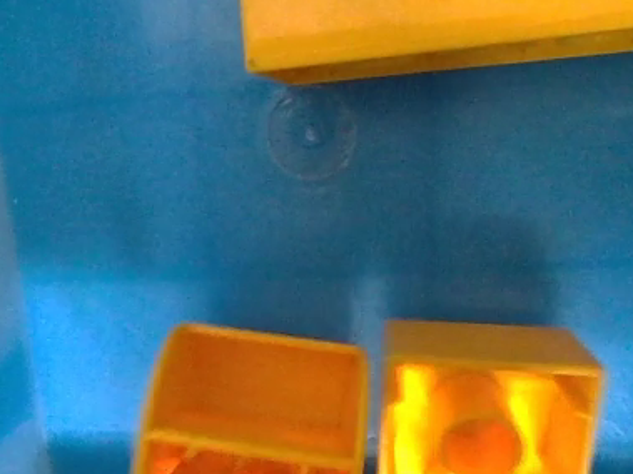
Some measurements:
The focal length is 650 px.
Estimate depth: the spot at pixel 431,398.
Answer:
10.7 cm
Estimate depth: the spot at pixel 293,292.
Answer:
12.5 cm
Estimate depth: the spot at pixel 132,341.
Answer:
13.0 cm
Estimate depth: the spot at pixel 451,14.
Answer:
8.5 cm
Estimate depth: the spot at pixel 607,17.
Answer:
8.3 cm
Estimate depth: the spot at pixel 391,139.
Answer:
11.9 cm
